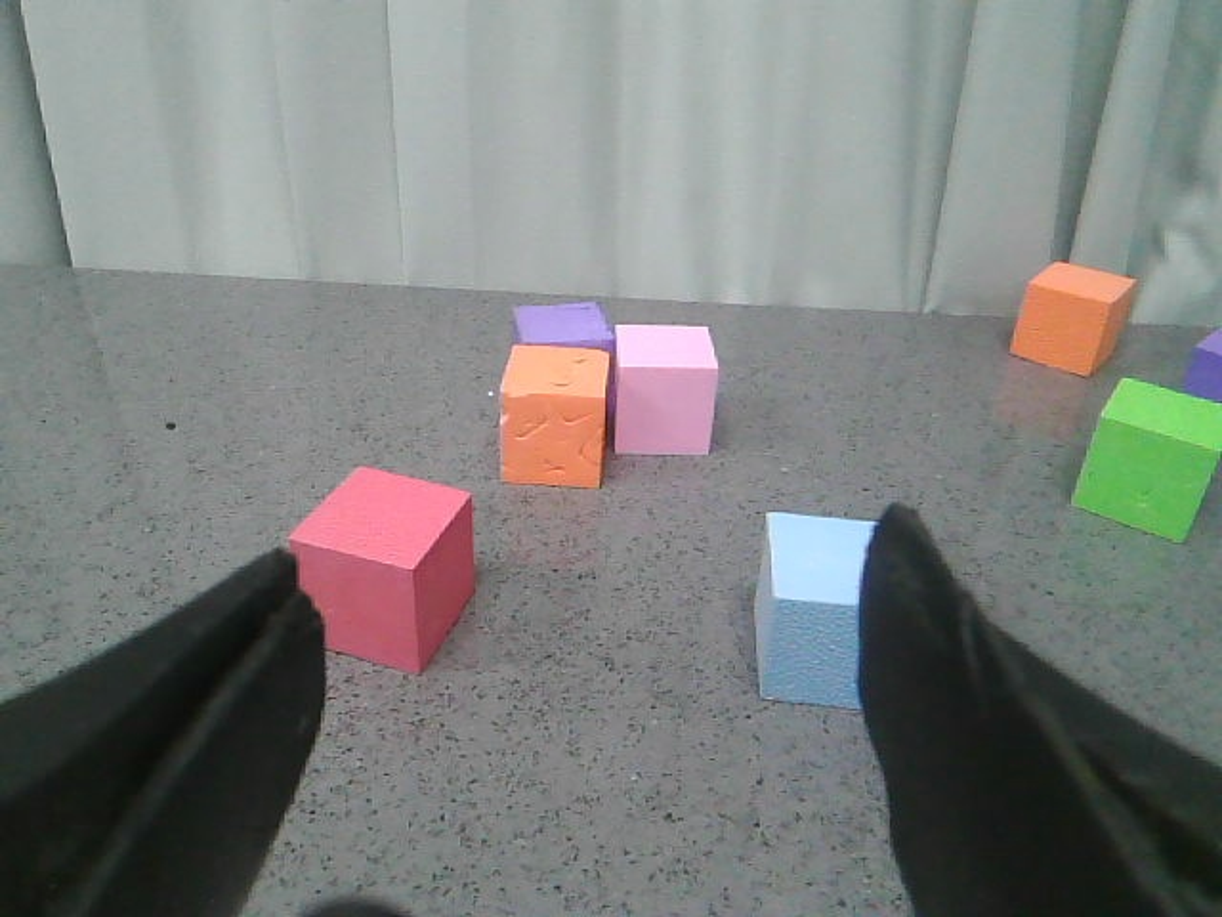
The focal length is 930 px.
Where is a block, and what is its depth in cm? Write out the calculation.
Pixel: (384, 549)
Edges: (358, 656), (403, 476)
Size in the image = √((403 − 358)² + (656 − 476)²) = 186 px
Physical size ≈ 8.3 cm
Depth = focal length × physical size ÷ size in the image = 930 × 8.3 ÷ 186 = 41.5 cm
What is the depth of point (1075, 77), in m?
0.697
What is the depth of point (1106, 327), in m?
0.686
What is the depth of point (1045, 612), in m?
0.473
